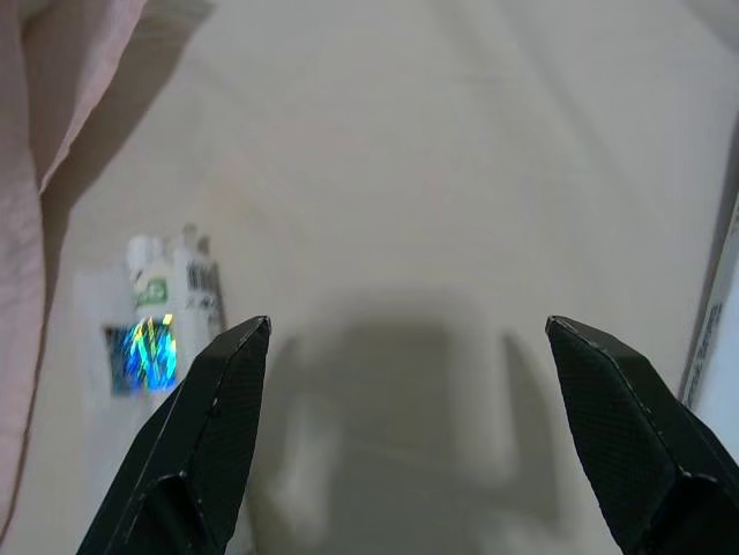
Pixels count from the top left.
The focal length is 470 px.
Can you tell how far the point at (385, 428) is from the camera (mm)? 162 mm.
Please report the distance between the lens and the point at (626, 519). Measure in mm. 76 mm.
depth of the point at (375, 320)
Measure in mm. 176 mm.
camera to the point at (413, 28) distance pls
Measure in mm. 229 mm.
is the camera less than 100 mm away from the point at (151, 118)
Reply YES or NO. NO.
